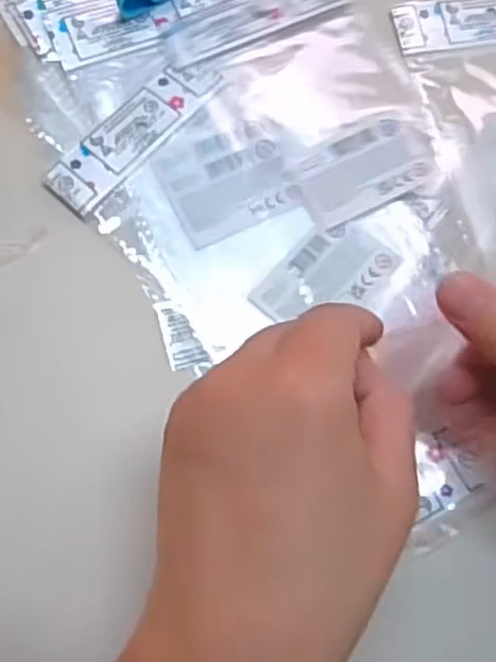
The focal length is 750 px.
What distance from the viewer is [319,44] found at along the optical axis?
366mm

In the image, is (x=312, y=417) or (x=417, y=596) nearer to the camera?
(x=312, y=417)

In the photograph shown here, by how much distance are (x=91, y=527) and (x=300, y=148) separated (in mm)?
189

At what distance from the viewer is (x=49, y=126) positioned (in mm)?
341

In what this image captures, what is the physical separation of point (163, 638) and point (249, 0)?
11.67 inches

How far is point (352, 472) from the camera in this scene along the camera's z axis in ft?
0.736

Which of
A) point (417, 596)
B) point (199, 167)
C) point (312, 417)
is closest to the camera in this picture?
point (312, 417)

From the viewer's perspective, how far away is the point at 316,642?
0.713 ft

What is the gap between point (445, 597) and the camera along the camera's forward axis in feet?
1.019

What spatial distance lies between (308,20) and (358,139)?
0.239ft

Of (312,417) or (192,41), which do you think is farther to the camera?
(192,41)

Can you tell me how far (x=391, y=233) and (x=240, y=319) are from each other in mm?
79

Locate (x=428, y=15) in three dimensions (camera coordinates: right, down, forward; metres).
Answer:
(0.092, -0.163, 0.377)

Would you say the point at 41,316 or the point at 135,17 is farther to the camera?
the point at 135,17

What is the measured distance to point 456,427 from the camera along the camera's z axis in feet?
1.057

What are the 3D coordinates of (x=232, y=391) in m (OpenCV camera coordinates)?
(-0.005, 0.016, 0.221)

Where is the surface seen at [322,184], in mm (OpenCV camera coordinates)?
(34, -69, 343)

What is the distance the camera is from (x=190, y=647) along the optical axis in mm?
216

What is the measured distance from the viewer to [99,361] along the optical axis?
1.052 ft

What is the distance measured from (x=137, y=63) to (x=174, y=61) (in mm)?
18

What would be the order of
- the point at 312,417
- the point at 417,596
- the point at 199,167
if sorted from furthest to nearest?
the point at 199,167, the point at 417,596, the point at 312,417

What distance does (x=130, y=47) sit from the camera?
35.5cm

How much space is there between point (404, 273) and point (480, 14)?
15.4 cm
